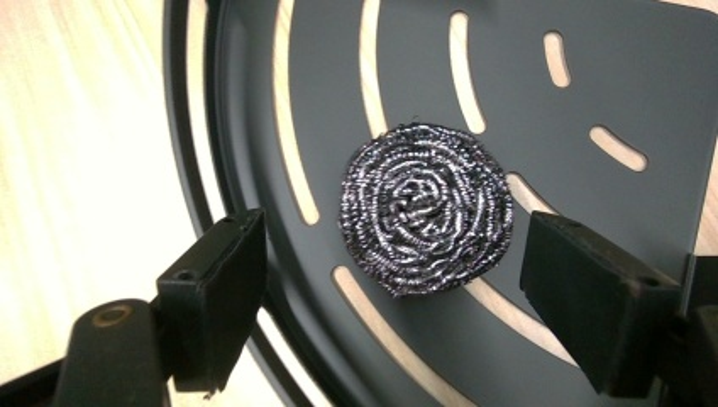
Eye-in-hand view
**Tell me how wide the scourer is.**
5.6 cm

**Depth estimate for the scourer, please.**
11.7 cm

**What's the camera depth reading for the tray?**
15.5 cm

